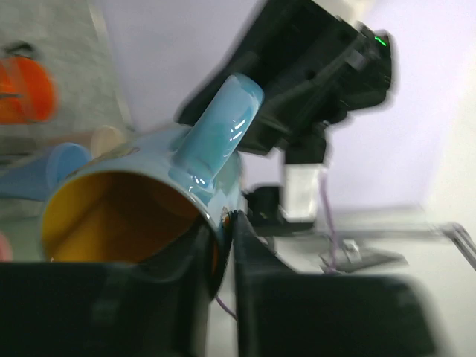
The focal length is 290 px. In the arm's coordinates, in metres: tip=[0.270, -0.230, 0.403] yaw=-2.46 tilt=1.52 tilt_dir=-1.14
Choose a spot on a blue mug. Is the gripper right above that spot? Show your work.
Blue mug: at (136, 197)
Going straight down, the gripper lands at: (119, 220)
Error right in the image ≈ 0.006 m
Error up in the image ≈ 0.016 m
Image right, in the arm's axes = (cos(yaw), sin(yaw)) = (cos(-2.46), sin(-2.46)) = (-0.777, -0.630)
Image up, in the arm's axes = (-sin(yaw), cos(yaw)) = (0.630, -0.777)
Move = error right × image right + error up × image up = 0.006 × (-0.777, -0.630) + 0.016 × (0.630, -0.777) = (0.005, -0.016) m
New position = tip + move = (0.270, -0.230) + (0.005, -0.016) = (0.275, -0.246) m
Distance to move = √(0.005² + (-0.016)²) = 0.017 m
Lined up (within 0.02 m)? 0.017 < 0.02, so yes
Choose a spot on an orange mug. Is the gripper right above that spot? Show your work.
Orange mug: at (27, 89)
Going straight down, the gripper lands at: (119, 220)
Error right in the image ≈ 0.107 m, after correcting for the viewing angle (in raw pixels, the point is left of the landing spot)
Error up in the image ≈ 0.235 m
Image right, in the arm's axes = (cos(yaw), sin(yaw)) = (cos(-2.46), sin(-2.46)) = (-0.777, -0.630)
Image up, in the arm's axes = (-sin(yaw), cos(yaw)) = (0.630, -0.777)
Move = error right × image right + error up × image up = 0.107 × (-0.777, -0.630) + 0.235 × (0.630, -0.777) = (0.065, -0.250) m
New position = tip + move = (0.270, -0.230) + (0.065, -0.250) = (0.335, -0.480) m
Distance to move = √(0.065² + (-0.250)²) = 0.258 m
Lined up (within 0.02 m)? 0.258 ≥ 0.02, so no
